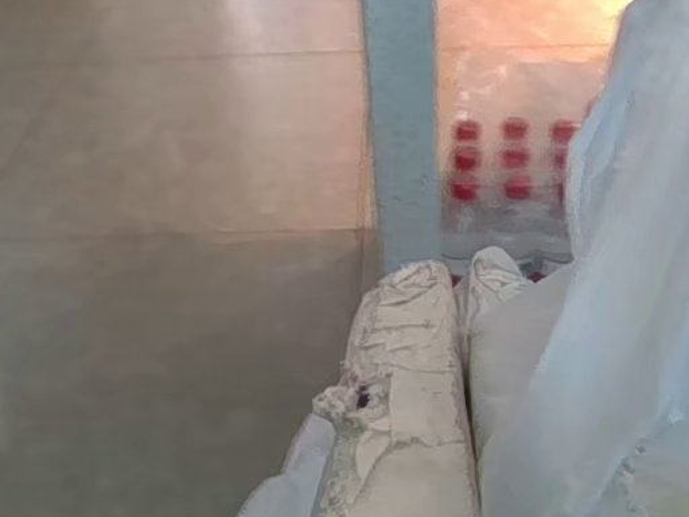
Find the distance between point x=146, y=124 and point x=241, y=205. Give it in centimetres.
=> Around 34.5 cm.
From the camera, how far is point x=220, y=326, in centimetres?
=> 117.1 cm or so.
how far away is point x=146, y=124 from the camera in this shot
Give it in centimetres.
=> Maybe 163.2 cm.
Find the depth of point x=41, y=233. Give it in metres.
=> 1.375 m.
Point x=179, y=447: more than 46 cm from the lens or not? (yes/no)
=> yes
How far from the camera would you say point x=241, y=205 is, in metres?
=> Its depth is about 1.400 m.
